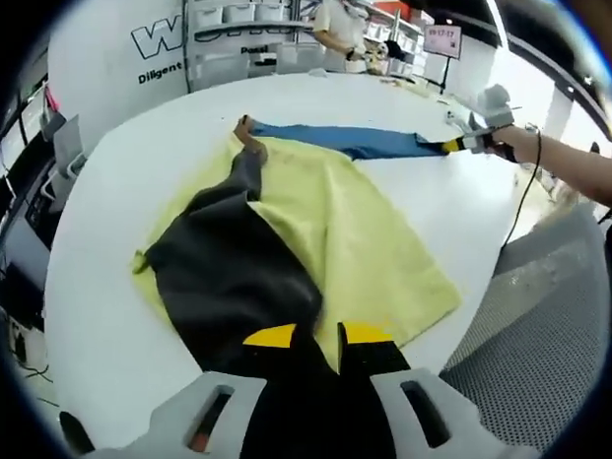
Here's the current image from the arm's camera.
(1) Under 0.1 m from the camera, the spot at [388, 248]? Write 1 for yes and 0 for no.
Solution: 0
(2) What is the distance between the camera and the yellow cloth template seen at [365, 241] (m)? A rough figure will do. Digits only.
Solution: 0.20
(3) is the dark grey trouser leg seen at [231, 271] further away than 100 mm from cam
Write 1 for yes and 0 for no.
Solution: 1
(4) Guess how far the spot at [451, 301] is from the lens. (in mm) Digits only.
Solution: 161
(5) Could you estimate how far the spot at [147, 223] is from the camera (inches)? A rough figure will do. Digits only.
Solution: 8
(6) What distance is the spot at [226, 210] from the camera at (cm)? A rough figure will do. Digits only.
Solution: 18
